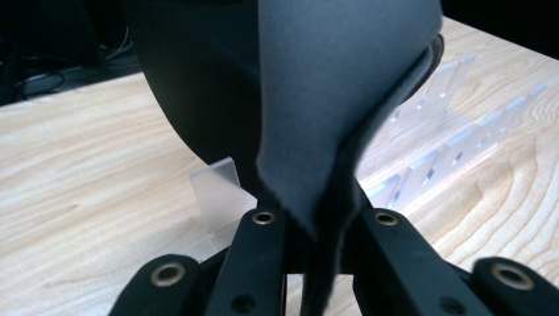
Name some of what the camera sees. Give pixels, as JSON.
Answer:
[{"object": "clear slotted acrylic rack", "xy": [435, 158]}]

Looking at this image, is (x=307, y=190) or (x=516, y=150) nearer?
(x=307, y=190)

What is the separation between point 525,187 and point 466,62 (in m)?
0.129

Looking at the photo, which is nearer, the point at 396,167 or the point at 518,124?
the point at 396,167

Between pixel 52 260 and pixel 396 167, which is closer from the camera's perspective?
pixel 52 260

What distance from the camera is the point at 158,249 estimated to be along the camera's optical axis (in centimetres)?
20.1

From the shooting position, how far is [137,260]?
0.641 ft

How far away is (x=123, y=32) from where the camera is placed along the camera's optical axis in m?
1.544

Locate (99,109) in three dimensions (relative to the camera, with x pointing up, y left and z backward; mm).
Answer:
(54, 195, -305)

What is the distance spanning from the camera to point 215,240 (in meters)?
0.207

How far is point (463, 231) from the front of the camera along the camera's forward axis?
0.219 metres

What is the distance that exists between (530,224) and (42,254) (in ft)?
1.199

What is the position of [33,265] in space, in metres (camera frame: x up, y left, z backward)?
(-0.071, 0.167, -0.190)

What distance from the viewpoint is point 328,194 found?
0.075 m

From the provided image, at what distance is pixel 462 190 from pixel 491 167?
4.8 cm

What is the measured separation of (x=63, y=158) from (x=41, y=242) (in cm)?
8.6

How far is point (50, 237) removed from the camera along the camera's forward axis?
204 mm

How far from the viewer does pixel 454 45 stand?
44.0cm
